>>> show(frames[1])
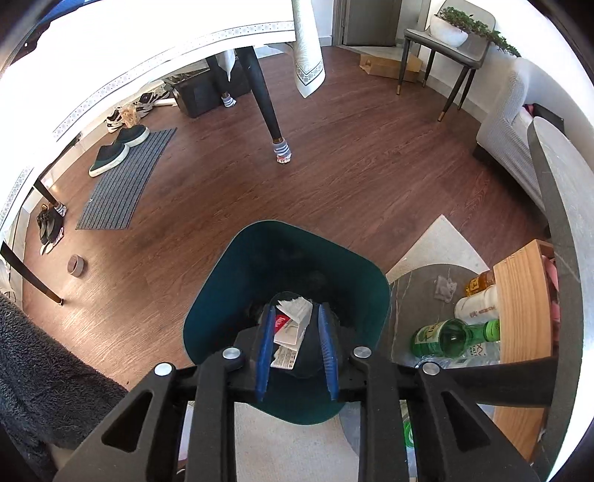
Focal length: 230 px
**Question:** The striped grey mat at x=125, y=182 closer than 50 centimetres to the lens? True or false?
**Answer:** false

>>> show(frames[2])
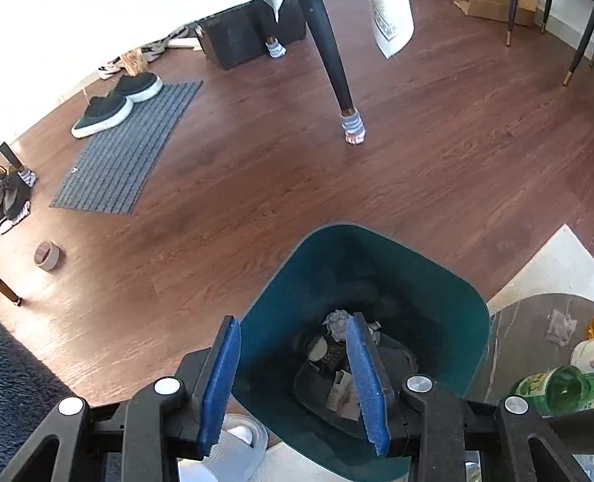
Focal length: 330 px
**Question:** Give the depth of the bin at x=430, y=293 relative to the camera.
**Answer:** ~35.8 centimetres

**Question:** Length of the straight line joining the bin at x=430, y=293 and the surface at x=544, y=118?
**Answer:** ~84.4 centimetres

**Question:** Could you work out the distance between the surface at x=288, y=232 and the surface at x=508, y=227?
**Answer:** ~48.3 centimetres

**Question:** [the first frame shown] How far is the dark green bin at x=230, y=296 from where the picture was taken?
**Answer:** ~34.9 centimetres

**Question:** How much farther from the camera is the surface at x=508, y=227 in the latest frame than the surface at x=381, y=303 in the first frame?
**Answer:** 34.8 centimetres

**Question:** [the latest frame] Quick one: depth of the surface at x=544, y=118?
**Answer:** ~75.7 centimetres

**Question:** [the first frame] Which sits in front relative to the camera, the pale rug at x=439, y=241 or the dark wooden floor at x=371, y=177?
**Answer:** the pale rug

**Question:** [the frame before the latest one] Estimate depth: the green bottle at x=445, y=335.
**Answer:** ~26.3 centimetres

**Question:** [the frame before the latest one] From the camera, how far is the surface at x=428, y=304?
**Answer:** ~39.2 centimetres

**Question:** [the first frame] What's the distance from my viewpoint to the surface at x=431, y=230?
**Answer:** ~62.0 centimetres

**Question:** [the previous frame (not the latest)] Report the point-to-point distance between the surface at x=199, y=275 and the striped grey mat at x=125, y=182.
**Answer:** ~61.4 centimetres

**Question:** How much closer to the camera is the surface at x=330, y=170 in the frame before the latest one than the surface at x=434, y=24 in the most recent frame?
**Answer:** 35.2 centimetres

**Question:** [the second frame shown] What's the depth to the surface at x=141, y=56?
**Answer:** ~113.7 centimetres

